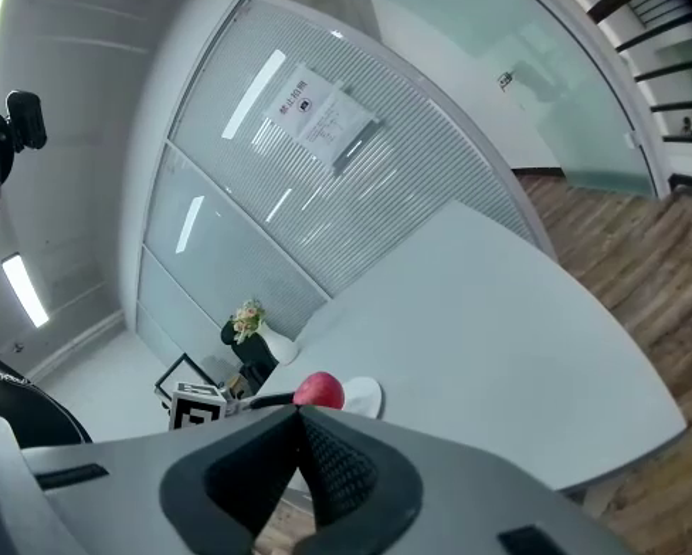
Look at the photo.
Estimate the distance between the camera and pixel column 495, row 400. 18.0cm.
Estimate the distance between the camera and pixel column 173, row 163. 119.0cm.
Estimate the distance between the camera and pixel column 240, row 233. 130.2cm.
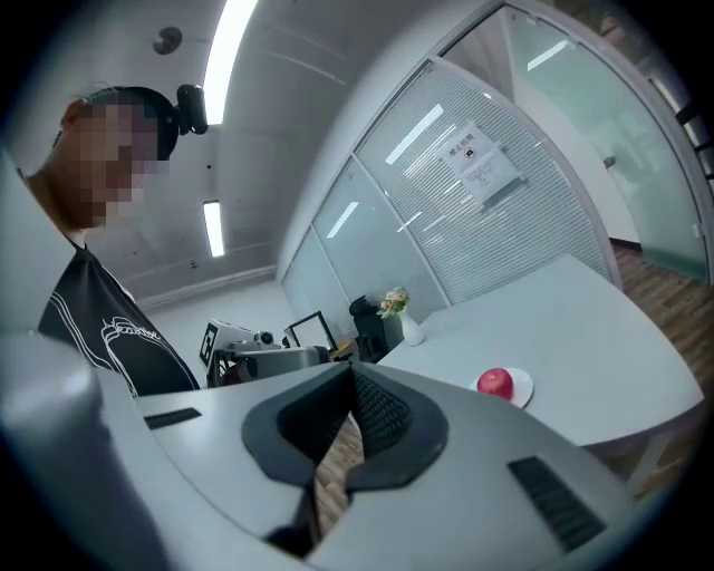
Estimate the distance between the camera and pixel column 263, row 191. 266.8cm.
Estimate the distance between the camera and pixel column 223, row 202. 237.4cm.
Estimate the distance between the camera and pixel column 503, row 365. 32.5cm.
